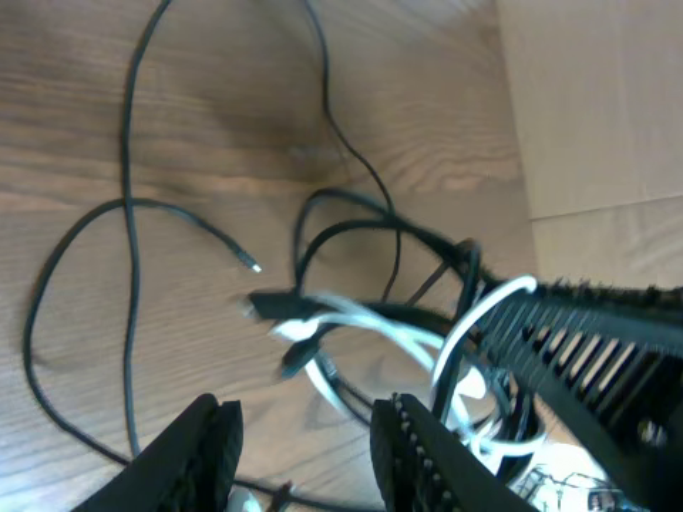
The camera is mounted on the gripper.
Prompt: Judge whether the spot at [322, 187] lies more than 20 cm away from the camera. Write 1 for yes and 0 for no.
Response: 1

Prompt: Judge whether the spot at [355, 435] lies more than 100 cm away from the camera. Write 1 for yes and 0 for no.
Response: 0

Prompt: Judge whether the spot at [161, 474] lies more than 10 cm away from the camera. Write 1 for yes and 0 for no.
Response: 0

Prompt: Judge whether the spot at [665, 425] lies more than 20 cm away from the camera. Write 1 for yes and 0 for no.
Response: 0

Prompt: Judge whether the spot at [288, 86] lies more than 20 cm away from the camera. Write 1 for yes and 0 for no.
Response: 1

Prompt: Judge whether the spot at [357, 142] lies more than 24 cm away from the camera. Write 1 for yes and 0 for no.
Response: 1

